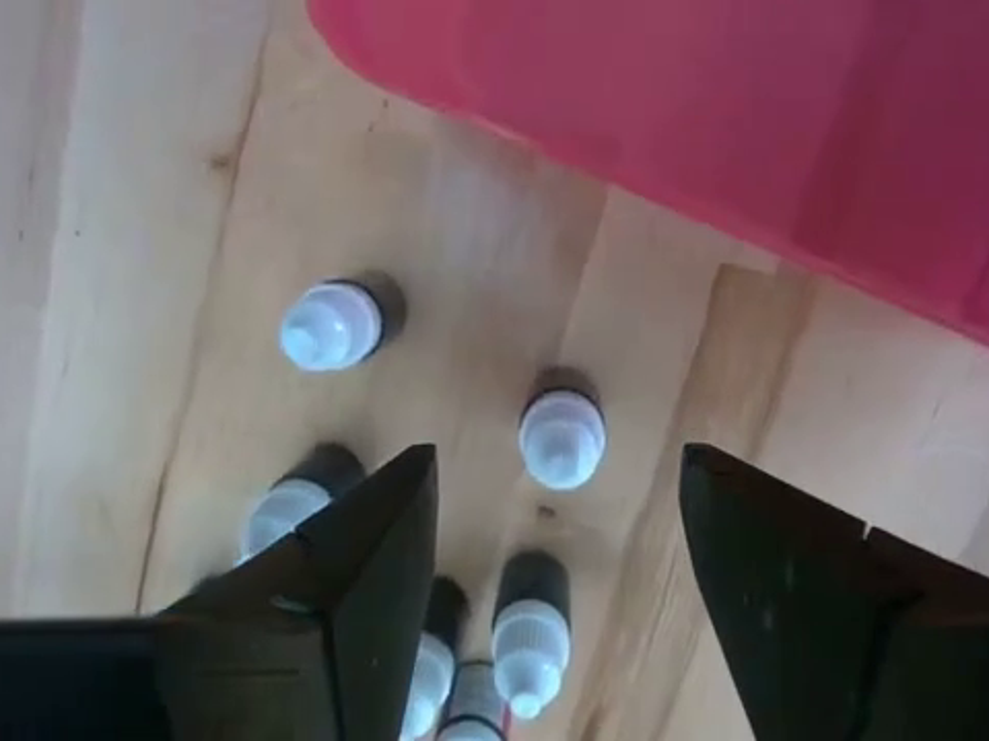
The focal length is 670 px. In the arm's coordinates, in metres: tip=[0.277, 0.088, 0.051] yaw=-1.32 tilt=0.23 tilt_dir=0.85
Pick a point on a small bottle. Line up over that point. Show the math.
Small bottle: pixel (534, 634)
Going straight down, the gripper lands at: (578, 448)
Gap right in the picture ≈ -0.009 m
Gap up in the picture ≈ -0.046 m
Picture right, in the arm's axes = (cos(yaw), sin(yaw)) = (cos(-1.32), sin(-1.32)) = (0.248, -0.969)
Picture up, in the arm's axes = (-sin(yaw), cos(yaw)) = (0.969, 0.248)
Move = gap right · picture right + gap up · picture up = -0.009 · (0.248, -0.969) + (-0.046) · (0.969, 0.248) = (-0.047, -0.003) m
New position = tip + move = (0.277, 0.088) + (-0.047, -0.003) = (0.230, 0.085) m
Distance to move = √((-0.047)² + (-0.003)²) = 0.047 m
Lined up already (within 0.02 m)? 0.047 ≥ 0.02, so no
